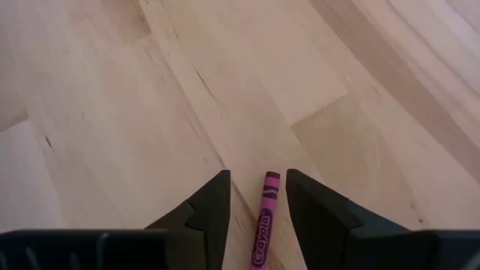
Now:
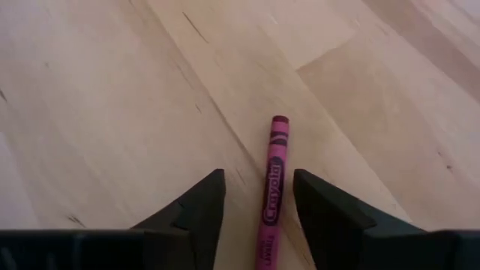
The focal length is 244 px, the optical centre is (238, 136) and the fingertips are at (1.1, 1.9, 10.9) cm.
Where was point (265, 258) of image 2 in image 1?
out of view
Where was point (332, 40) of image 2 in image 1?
[325, 98]
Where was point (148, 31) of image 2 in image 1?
[167, 89]
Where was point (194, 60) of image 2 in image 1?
[204, 115]
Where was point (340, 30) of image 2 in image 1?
[333, 87]
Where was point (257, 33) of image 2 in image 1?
[258, 90]
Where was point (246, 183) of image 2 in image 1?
[241, 226]
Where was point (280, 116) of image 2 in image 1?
[273, 172]
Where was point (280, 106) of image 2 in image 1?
[274, 160]
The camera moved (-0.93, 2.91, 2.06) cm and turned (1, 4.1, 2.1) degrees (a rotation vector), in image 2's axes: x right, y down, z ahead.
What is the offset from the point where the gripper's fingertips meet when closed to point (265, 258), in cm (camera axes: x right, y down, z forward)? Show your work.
Same point in image 1: out of view, so can't triangulate
Depth ≈ 9.4 cm
Right of the camera = (x - centre x) * depth / focal length = (265 - 238) * 9.4 / 244 = 1.0 cm
Down from the camera = (y - centre y) * depth / focal length = (258 - 136) * 9.4 / 244 = 4.7 cm
From the fingertips = (right, down, depth) - fingertips = (1.0, 4.7, 9.4) - (1.1, 1.9, 10.9) = (-0.1, 2.8, -1.5) cm
Would the fingertips close on that exact spot? no
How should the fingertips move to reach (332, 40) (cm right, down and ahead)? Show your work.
Same point in image 1: (325, 98)
Lens distortion: small
Without the rotation = (325, 98) rotated by (-1, -4.1, -2.1) degrees = (304, 100)
Shift in y = 100 - 40 = 60 px
Pixels from centre = 100 - 136 = -36 px
Depth = (focal length * move down - pixels from centre * move ahead) / shift = (244 * 2.91 - (-36) * 2.06) / 60 = (710.04 - (-74.16)) / 60 = 784.2 / 60 = 13.1 cm
Right of the camera = (x - centre x) * depth / focal length = (332 - 238) * 13.1 / 244 = 5.0 cm
Down from the camera = (y - centre y) * depth / focal length = (40 - 136) * 13.1 / 244 = -5.2 cm
From the fingertips = (right, down, depth) - fingertips = (5.0, -5.2, 13.1) - (1.1, 1.9, 10.9) = (3.9, -7.1, 2.2) cm
Would the fingertips close on that exact spot? no
